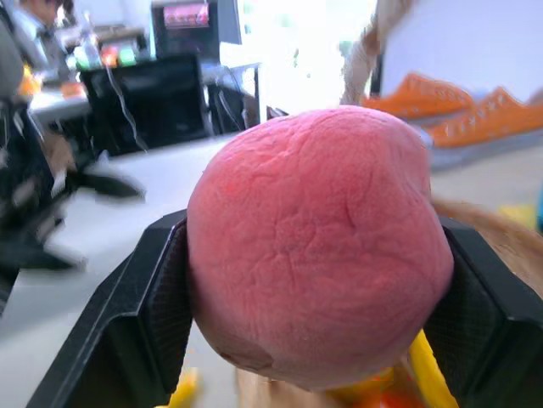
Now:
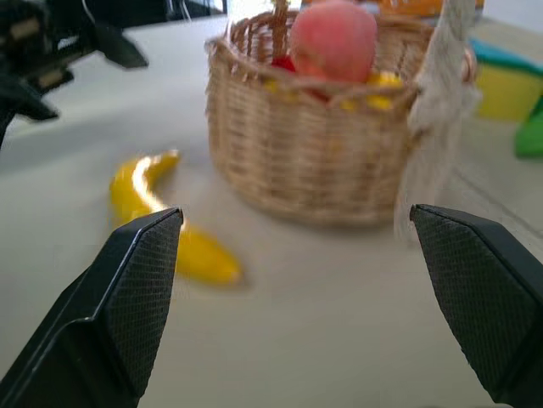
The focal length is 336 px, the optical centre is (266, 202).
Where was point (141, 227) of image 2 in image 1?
on the gripper
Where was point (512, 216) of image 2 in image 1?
out of view
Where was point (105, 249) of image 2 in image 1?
on the gripper
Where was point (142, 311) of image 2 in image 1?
on the gripper
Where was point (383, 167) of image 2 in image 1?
out of view
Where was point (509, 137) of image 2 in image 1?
out of view
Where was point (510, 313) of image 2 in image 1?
on the gripper
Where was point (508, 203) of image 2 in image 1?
out of view
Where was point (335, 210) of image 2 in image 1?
out of view
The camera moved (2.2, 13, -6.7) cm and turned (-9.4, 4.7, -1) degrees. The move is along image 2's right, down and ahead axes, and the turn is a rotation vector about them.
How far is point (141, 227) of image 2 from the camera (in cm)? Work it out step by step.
Match in image 1: it moves with the camera, so can't triangulate
Depth by eye ≈ 7.7 cm
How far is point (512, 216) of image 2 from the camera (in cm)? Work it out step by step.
Match in image 1: out of view, so can't triangulate
Depth by eye ≈ 26.2 cm
